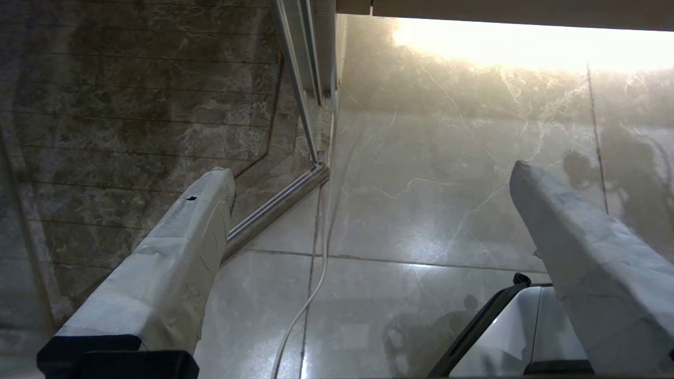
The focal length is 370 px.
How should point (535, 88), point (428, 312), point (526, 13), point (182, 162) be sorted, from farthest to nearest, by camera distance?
point (535, 88), point (182, 162), point (428, 312), point (526, 13)

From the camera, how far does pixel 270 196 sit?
0.69m

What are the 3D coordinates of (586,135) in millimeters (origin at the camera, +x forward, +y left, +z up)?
(760, -523, 114)

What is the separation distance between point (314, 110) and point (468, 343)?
497 mm

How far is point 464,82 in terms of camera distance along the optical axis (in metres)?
0.80

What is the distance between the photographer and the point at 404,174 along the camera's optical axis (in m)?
0.74

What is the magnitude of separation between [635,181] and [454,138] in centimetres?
36.8

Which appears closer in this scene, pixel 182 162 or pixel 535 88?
pixel 182 162

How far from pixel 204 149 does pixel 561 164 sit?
72.8 cm

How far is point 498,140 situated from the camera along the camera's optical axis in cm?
75.9

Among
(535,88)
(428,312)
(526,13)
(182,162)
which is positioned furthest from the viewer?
(535,88)

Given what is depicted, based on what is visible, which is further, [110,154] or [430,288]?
[110,154]

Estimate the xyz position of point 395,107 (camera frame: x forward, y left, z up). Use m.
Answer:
(0.787, -0.124, 0.177)

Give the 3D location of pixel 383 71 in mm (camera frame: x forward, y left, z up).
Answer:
(817, -101, 264)

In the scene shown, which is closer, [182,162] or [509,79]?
[182,162]

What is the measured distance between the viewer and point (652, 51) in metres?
0.82

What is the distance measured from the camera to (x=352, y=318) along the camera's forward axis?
654 millimetres

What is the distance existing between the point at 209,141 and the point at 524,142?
25.73 inches

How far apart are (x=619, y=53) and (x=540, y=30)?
189 millimetres

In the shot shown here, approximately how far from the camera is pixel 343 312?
0.66 meters

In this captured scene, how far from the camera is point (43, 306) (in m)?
0.64

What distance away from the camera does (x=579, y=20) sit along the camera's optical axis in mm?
552

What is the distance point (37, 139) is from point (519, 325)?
36.72 inches
